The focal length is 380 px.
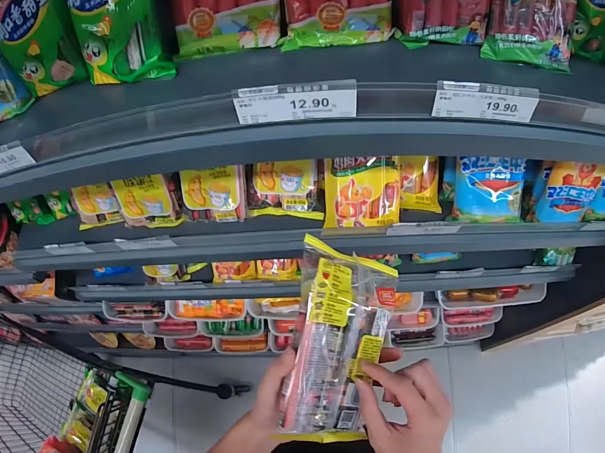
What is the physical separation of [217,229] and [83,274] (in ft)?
1.584

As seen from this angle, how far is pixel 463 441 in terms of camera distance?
4.038 ft

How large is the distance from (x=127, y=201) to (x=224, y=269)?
0.257 meters

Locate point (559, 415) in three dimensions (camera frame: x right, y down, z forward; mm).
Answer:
(1136, 803, 1200)

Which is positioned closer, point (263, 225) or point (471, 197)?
point (471, 197)

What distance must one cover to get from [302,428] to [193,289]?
18.22 inches

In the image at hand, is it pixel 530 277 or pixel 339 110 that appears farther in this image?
pixel 530 277

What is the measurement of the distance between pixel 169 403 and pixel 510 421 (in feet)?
4.815

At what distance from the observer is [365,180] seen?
0.501 metres

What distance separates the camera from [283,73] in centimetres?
37.0

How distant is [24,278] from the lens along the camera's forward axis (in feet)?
2.138

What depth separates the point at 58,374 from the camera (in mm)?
1062

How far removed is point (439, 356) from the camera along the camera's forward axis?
1450mm

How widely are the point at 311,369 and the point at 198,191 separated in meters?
0.310

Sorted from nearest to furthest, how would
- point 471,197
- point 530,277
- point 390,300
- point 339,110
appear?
1. point 339,110
2. point 390,300
3. point 471,197
4. point 530,277

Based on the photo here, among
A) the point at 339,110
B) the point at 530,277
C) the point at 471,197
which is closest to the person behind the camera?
the point at 339,110

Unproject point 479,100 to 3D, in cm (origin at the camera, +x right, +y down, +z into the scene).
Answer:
(15.0, -11.2, 28.4)

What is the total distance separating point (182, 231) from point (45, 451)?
0.809 m

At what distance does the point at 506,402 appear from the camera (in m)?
1.285

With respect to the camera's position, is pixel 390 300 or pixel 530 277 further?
pixel 530 277

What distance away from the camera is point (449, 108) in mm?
296

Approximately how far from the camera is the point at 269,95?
29.2cm

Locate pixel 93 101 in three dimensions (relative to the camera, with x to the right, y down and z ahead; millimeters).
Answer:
(-248, -155, 381)
